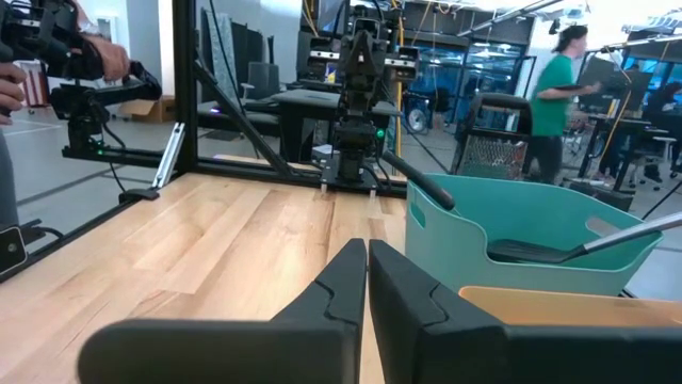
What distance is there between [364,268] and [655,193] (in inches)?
242.07

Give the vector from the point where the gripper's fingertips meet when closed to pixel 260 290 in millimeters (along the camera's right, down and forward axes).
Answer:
(-100, 92, 290)

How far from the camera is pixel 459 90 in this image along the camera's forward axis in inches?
218.36

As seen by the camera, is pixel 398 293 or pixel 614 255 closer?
pixel 398 293

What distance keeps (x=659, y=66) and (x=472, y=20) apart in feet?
8.01

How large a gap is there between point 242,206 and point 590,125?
17.655 feet

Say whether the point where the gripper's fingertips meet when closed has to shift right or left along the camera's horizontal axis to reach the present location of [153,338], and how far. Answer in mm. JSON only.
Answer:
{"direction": "left", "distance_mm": 29}

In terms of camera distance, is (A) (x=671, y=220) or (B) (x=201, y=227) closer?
(A) (x=671, y=220)

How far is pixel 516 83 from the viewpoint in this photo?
17.623ft

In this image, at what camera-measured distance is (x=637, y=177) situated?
14.608 ft

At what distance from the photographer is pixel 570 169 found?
492.2 cm

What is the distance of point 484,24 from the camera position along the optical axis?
5305 mm

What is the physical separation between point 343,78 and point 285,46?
17.849 ft

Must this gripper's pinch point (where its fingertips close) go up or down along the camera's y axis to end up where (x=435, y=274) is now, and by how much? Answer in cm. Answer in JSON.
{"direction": "down", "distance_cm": 7.4}

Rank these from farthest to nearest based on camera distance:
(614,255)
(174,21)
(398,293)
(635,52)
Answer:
1. (635,52)
2. (174,21)
3. (614,255)
4. (398,293)

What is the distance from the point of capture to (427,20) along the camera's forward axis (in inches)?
215.04

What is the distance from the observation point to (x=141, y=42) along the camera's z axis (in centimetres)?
538.7

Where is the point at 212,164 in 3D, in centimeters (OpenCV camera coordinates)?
(-29.3, -6.9, 80.4)

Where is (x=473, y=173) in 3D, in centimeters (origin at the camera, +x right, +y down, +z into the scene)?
(24.6, -3.9, 62.6)

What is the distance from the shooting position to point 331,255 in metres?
0.49

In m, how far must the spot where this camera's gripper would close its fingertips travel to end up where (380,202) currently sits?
0.63

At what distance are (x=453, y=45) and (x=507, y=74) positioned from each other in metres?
0.96

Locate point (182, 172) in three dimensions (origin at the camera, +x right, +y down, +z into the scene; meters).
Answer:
(-0.346, -0.050, 0.767)

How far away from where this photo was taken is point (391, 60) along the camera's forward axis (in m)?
0.57

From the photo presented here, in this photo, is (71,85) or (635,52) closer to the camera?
(71,85)

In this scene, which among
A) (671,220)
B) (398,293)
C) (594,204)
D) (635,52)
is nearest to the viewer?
(398,293)

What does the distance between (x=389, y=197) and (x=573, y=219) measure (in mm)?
355
